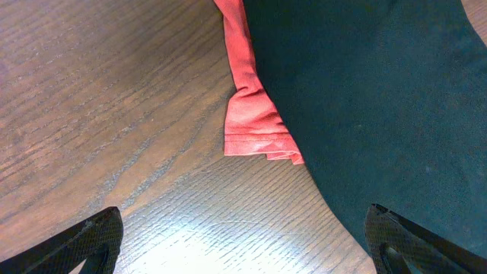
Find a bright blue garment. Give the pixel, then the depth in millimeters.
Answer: I can't answer that: there isn't a bright blue garment in the photo.
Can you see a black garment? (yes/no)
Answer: Yes.
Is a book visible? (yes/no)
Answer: No.
